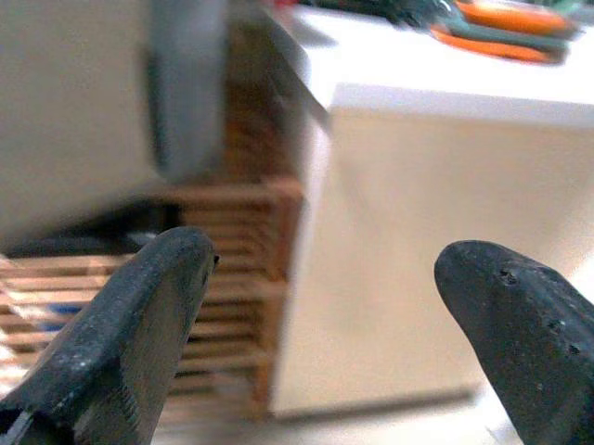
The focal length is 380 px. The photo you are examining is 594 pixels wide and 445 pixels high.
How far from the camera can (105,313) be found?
62 millimetres

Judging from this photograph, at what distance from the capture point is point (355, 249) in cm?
56.0

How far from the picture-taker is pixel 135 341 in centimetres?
6.2

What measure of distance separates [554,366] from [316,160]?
1.386 feet

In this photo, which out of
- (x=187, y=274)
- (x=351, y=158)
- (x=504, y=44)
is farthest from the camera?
(x=504, y=44)

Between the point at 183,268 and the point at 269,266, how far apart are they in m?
0.544

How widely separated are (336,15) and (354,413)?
3.041 ft

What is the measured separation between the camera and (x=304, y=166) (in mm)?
495

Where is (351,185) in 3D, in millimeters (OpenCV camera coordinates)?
(71, -43, 490)

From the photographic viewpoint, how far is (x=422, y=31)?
773 millimetres

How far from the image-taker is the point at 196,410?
85.7 cm

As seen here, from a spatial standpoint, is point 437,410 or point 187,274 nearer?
point 187,274

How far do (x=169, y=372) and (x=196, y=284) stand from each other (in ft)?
0.069

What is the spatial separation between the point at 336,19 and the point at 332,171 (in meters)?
0.505

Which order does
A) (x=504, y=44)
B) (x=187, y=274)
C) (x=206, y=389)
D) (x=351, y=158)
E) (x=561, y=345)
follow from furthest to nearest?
(x=206, y=389)
(x=504, y=44)
(x=351, y=158)
(x=187, y=274)
(x=561, y=345)

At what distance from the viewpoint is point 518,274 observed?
0.238 feet

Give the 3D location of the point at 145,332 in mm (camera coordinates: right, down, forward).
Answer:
(-26, 20, 66)

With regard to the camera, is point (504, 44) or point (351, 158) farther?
point (504, 44)

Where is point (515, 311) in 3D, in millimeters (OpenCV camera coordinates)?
(42, 17, 71)

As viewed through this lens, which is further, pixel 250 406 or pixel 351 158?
pixel 250 406

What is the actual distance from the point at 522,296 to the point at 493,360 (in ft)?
0.067

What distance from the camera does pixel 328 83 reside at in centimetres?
41.3

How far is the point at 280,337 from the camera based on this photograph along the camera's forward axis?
702 mm
